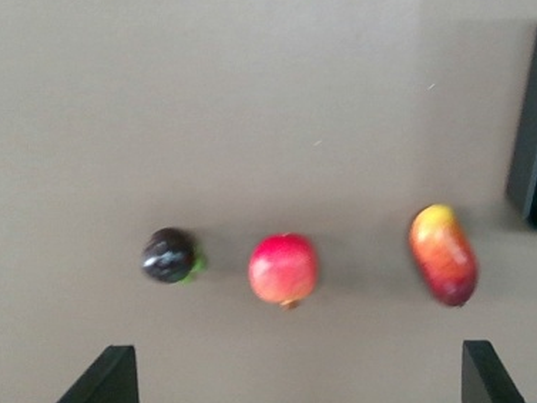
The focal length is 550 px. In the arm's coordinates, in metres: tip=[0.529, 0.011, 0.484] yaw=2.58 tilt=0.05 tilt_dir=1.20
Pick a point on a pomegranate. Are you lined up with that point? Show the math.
Pomegranate: pixel (282, 269)
Where the gripper would land: (325, 142)
Gap right in the image ≈ -0.048 m
Gap up in the image ≈ -0.130 m
Image right, in the arm's axes = (cos(yaw), sin(yaw)) = (cos(2.58), sin(2.58)) = (-0.846, 0.533)
Image up, in the arm's axes = (-sin(yaw), cos(yaw)) = (-0.533, -0.846)
Move = gap right * image right + gap up * image up = -0.048 * (-0.846, 0.533) + (-0.130) * (-0.533, -0.846) = (0.110, 0.084) m
Goal = tip + move = (0.529, 0.011) + (0.110, 0.084) = (0.639, 0.095) m
Length of the move = sqrt(0.110^2 + 0.084^2) = 0.138 m
Lined up (within 0.02 m)? 0.138 >= 0.02, so no
